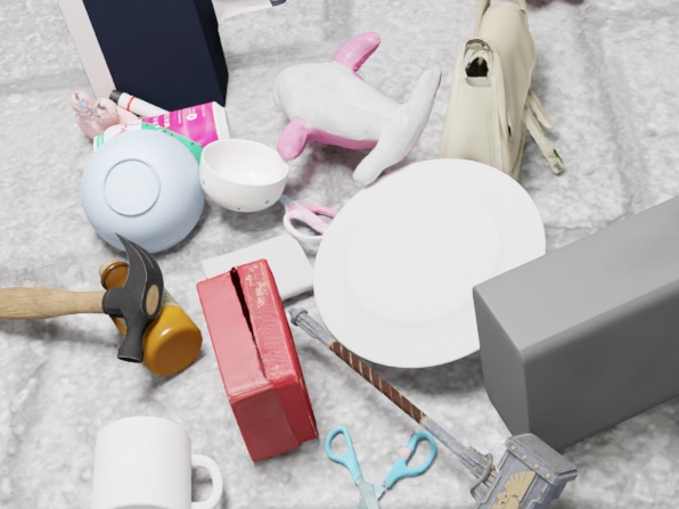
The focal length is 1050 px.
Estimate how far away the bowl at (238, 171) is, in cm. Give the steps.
Opposite edges: (199, 175), (288, 175)
Real size ≈ 10.4 cm
Size in the image = 288 - 199 = 89 px
Distance = focal length × real size / size in the image = 1050 × 10.4 / 89 = 122.7 cm
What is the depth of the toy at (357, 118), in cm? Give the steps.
Opposite edges: (275, 87), (438, 87)
Real size ≈ 19.3 cm
Size in the image = 438 - 275 = 163 px
Distance = focal length × real size / size in the image = 1050 × 19.3 / 163 = 124.3 cm
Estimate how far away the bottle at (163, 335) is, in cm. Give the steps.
Opposite edges: (106, 262), (187, 368)
Real size ≈ 14.6 cm
Size in the image = √((187 - 106)² + (368 - 262)²) = 133 px
Distance = focal length × real size / size in the image = 1050 × 14.6 / 133 = 115.3 cm
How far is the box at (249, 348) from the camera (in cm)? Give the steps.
Opposite edges: (230, 268), (283, 454)
Real size ≈ 19.0 cm
Size in the image = √((283 - 230)² + (454 - 268)²) = 193 px
Distance = focal length × real size / size in the image = 1050 × 19.0 / 193 = 103.4 cm
